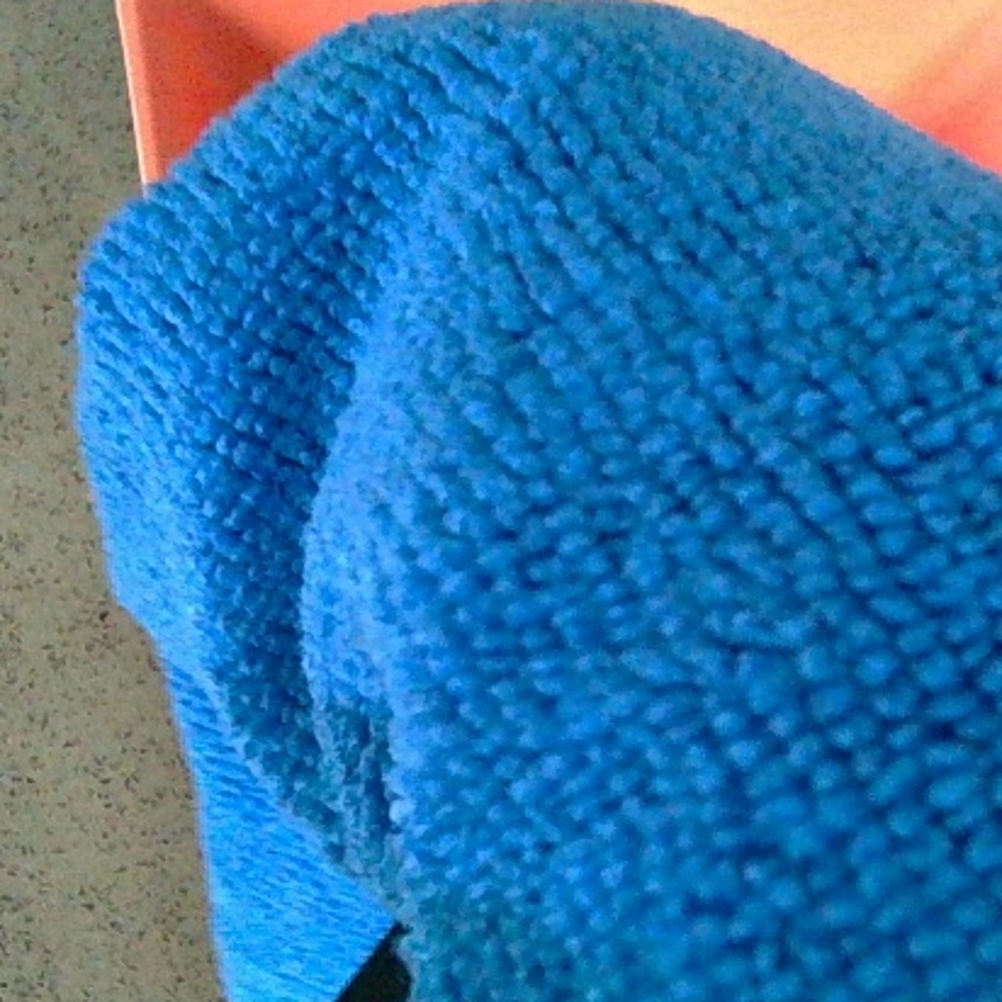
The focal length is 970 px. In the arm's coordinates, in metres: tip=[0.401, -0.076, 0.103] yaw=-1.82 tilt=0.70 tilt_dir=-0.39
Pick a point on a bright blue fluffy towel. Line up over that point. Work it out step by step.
Bright blue fluffy towel: pixel (774, 601)
Where the gripper would land: (680, 781)
Gap right in the image: about -0.002 m
Gap up in the image: about 0.014 m
Image right, in the arm's axes = (cos(yaw), sin(yaw)) = (cos(-1.82), sin(-1.82)) = (-0.247, -0.969)
Image up, in the arm's axes = (-sin(yaw), cos(yaw)) = (0.969, -0.247)
Move = gap right * image right + gap up * image up = -0.002 * (-0.247, -0.969) + 0.014 * (0.969, -0.247) = (0.014, -0.002) m
Goal = tip + move = (0.401, -0.076) + (0.014, -0.002) = (0.415, -0.078) m
Distance to move = sqrt(0.014^2 + (-0.002)^2) = 0.014 m
Already lined up (within 0.02 m)? 0.014 < 0.02, so yes
